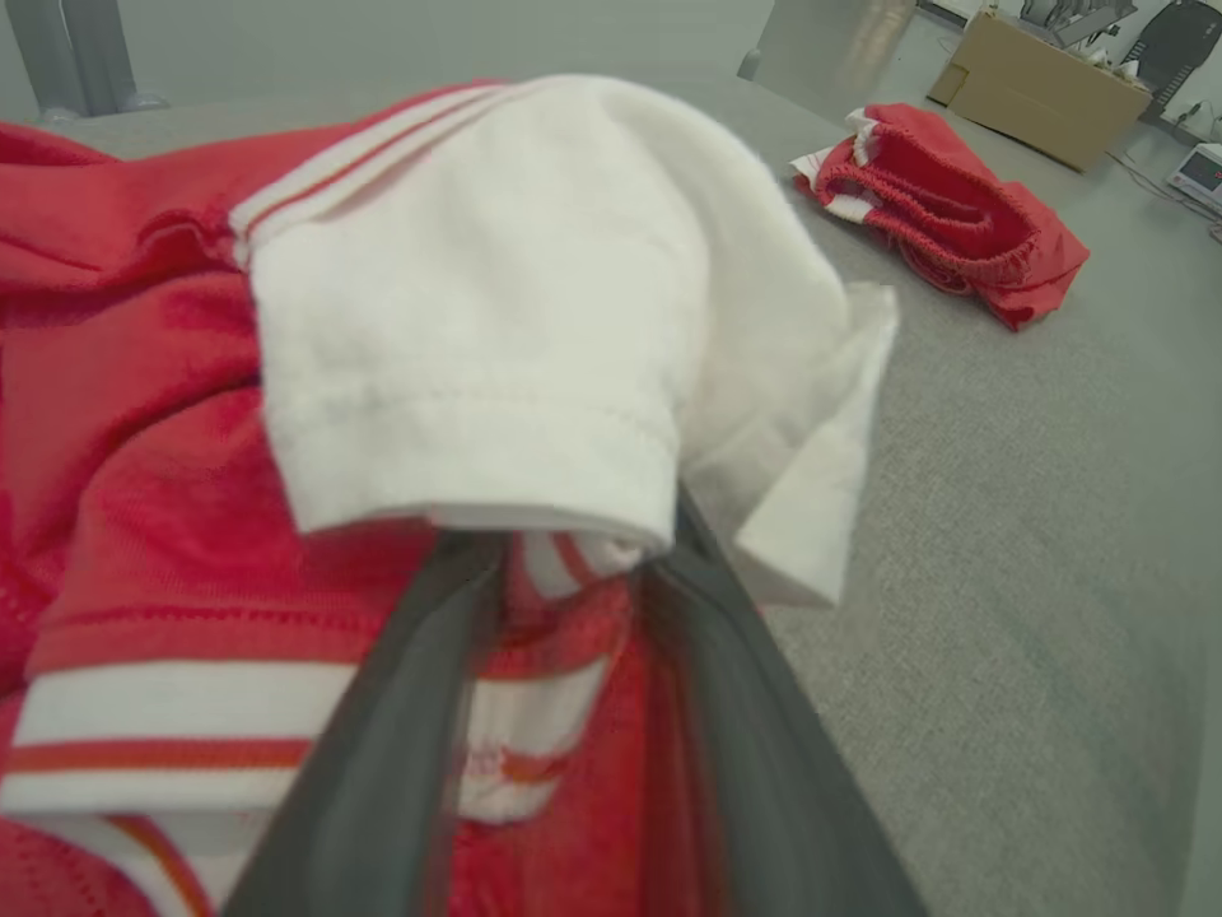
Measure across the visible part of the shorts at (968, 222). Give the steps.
Actual size ≈ 15.0 cm
Edges: (846, 138), (1067, 291)
Size in the image = √((1067 − 846)² + (291 − 138)²) = 269 px
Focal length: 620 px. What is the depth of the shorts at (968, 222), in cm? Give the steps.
Distance from the camera = focal length × actual size / size in the image = 620 × 15.0 / 269 = 34.6 cm
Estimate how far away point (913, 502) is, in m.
0.221
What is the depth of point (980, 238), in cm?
31.5
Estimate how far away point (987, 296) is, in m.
0.322
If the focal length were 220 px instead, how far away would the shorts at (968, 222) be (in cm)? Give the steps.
Distance from the camera = focal length × actual size / size in the image = 220 × 15.0 / 269 = 12.3 cm
